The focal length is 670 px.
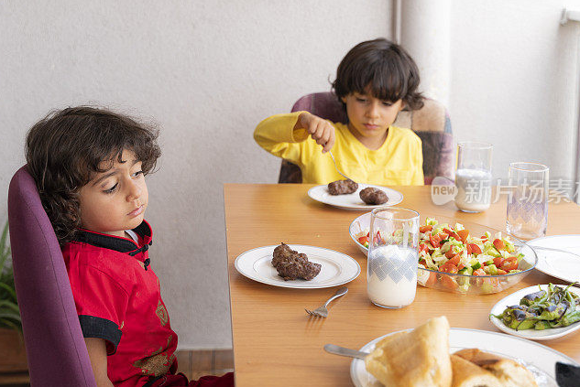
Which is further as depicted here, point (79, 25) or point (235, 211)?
point (79, 25)

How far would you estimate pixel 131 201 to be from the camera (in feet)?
4.25

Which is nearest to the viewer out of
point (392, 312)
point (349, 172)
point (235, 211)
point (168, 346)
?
point (392, 312)

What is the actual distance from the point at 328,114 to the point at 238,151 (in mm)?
486

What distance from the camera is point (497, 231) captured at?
1340 millimetres

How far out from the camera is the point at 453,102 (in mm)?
2741

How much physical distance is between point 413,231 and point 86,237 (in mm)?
603

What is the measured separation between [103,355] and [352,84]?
126cm

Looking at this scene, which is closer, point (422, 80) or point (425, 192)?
point (425, 192)

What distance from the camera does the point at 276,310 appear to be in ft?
3.52

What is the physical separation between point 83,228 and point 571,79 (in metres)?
2.20

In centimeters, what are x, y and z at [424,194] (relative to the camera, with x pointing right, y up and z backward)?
(36, 0, -184)

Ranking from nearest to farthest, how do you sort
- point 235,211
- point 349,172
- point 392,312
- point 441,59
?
point 392,312, point 235,211, point 349,172, point 441,59

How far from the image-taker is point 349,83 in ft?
6.95

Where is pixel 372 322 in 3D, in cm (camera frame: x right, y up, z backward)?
(13, -20, -103)

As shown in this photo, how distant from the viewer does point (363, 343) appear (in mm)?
959

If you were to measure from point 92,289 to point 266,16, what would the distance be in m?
1.58

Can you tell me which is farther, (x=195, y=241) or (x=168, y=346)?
(x=195, y=241)

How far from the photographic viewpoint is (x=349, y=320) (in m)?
1.04

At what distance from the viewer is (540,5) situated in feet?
8.81

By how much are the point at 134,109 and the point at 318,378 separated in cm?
183

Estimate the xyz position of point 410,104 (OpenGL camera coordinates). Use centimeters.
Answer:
(40, 29, -224)

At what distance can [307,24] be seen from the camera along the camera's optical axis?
2528 mm
